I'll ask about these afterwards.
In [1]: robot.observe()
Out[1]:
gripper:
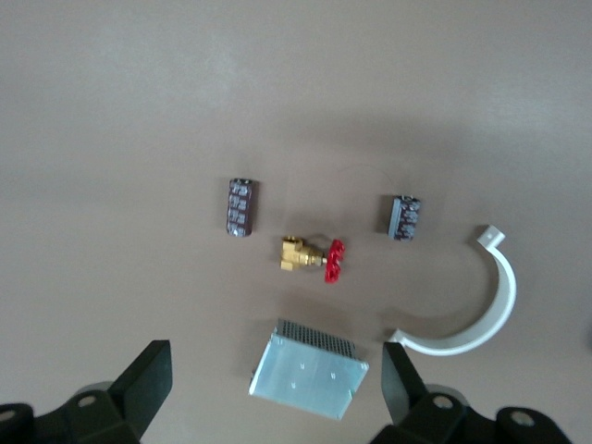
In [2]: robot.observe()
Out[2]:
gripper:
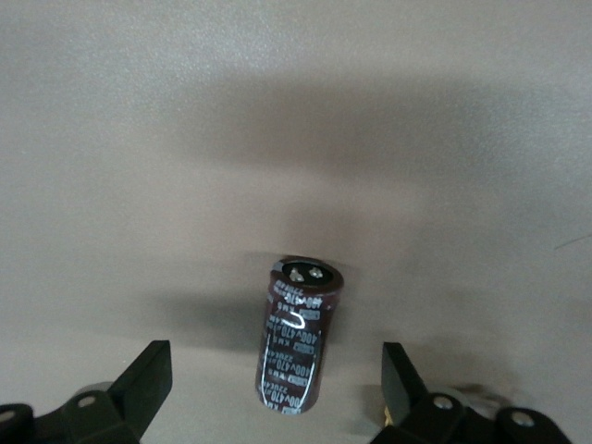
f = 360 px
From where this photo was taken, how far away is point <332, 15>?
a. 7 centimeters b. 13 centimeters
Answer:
b.
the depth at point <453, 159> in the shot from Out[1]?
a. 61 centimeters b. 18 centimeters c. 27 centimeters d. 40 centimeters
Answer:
d.
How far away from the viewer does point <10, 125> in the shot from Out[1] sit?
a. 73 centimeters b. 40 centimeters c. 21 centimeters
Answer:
b.
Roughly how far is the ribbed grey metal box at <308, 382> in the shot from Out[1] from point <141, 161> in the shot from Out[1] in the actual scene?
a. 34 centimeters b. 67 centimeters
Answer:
a.
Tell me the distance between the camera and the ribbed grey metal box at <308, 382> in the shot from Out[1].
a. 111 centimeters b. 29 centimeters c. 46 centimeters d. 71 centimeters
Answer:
c.
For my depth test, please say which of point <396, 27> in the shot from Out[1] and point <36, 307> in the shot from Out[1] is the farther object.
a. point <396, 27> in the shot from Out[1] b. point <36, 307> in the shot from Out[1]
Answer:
b.
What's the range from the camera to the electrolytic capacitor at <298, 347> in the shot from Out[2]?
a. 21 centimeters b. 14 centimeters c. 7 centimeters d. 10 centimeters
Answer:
b.
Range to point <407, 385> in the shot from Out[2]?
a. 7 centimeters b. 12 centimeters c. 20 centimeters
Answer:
b.
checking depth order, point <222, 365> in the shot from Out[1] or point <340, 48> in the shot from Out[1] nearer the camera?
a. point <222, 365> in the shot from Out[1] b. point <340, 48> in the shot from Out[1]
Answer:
b.
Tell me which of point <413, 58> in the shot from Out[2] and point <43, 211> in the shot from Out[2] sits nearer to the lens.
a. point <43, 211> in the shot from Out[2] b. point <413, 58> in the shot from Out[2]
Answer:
b.
